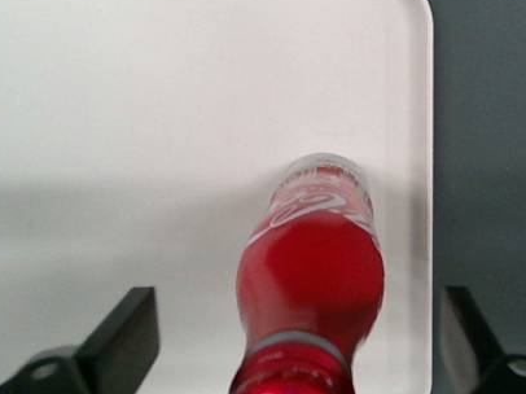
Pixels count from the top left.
<question>Looking down the gripper's axis, how far ahead of the tips is the tray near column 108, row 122?</question>
<answer>Around 5.1 in.</answer>
<question>At what distance from the camera does the coke bottle appear?</question>
<answer>Around 5.7 in.</answer>
<question>From the wrist cam's point of view, where is the tray relative to the gripper's aim, horizontally and vertically?</question>
<answer>4.5 in to the left; 1.5 in up.</answer>
<question>How much should the hand move in the plane perpendicular to the gripper's axis to point right at the coke bottle?</question>
<answer>0.2 in to the right; 0.5 in up.</answer>
